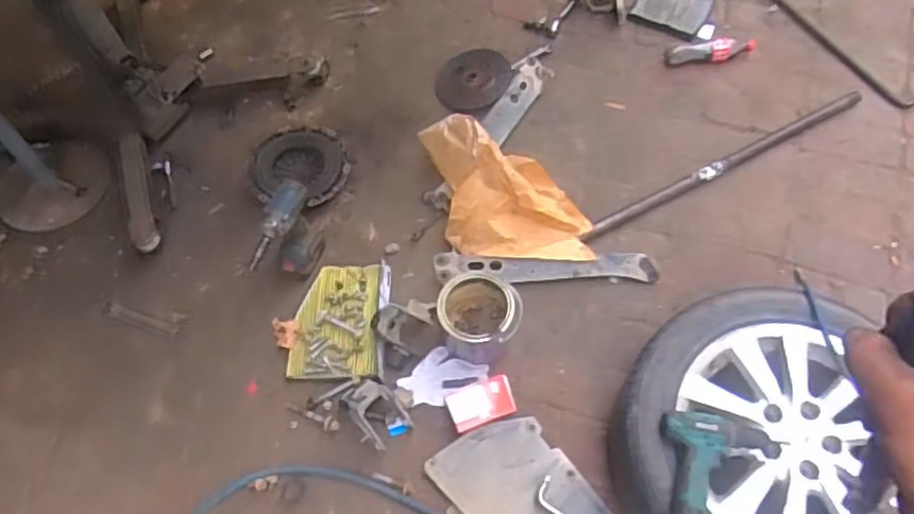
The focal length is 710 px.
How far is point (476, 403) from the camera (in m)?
1.380
